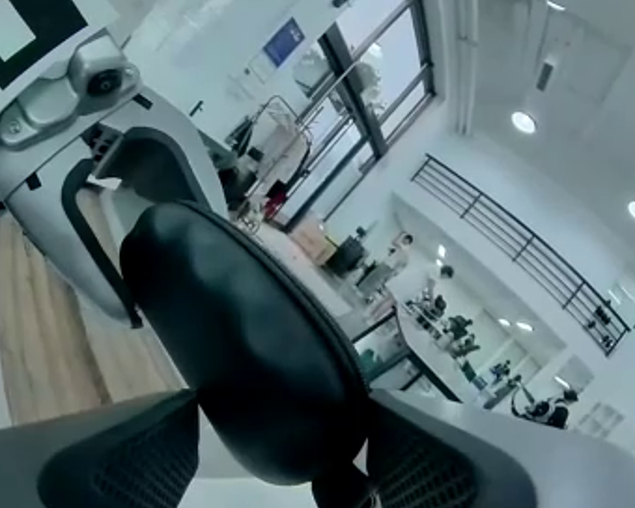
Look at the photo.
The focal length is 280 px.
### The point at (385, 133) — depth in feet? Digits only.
16.5

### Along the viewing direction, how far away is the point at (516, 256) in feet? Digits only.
16.1

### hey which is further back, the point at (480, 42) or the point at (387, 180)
point at (387, 180)

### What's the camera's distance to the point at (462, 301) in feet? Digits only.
18.7

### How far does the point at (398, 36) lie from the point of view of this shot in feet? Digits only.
11.2

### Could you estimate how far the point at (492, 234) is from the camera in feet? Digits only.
16.9

